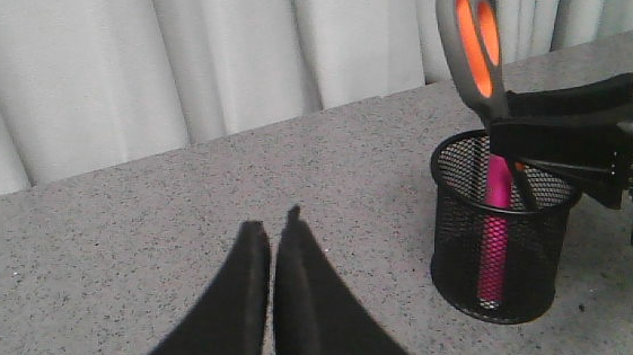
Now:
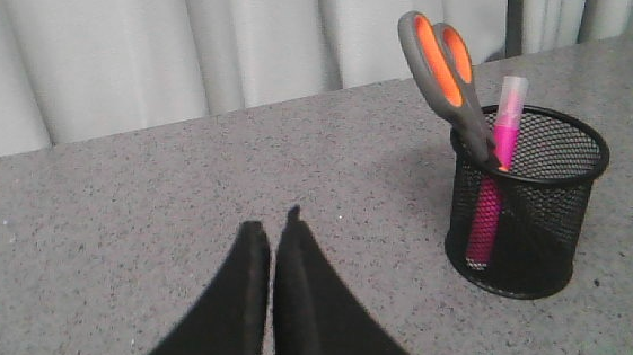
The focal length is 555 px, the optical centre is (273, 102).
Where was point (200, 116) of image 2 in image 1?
[181, 146]
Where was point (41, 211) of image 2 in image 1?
[22, 260]
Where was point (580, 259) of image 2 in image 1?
[564, 282]
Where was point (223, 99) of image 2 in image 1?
[204, 128]
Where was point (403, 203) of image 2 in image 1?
[388, 231]
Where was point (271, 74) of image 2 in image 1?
[250, 100]
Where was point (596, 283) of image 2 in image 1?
[581, 308]
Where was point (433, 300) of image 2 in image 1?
[423, 336]
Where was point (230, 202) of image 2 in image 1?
[215, 240]
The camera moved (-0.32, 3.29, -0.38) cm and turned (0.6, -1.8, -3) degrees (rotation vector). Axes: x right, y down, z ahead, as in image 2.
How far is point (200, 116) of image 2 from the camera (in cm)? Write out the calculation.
In image 1: (181, 146)
Lens distortion: small
With the camera's turn undone = (181, 146) rotated by (-0.6, 1.8, 3) degrees = (196, 147)
Disparity in y = 147 − 116 = 31 px
Pixels from centre = 147 − 102 = 45 px
Depth = (focal length × move down − pixels from centre × move ahead) / disparity = (555 × 3.29 − 45 × (-0.38)) / 31 = (1825.95 − (-17.1)) / 31 = 1843.05 / 31 = 59.5 cm
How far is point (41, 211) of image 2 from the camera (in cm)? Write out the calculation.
In image 1: (22, 260)
Lens distortion: small
With the camera's turn undone = (22, 260) rotated by (-0.6, 1.8, 3) degrees = (34, 251)
Disparity in y = 251 − 211 = 40 px
Pixels from centre = 251 − 102 = 149 px
Depth = (focal length × move down − pixels from centre × move ahead) / disparity = (555 × 3.29 − 149 × (-0.38)) / 40 = (1825.95 − (-56.62)) / 40 = 1882.57 / 40 = 47.1 cm
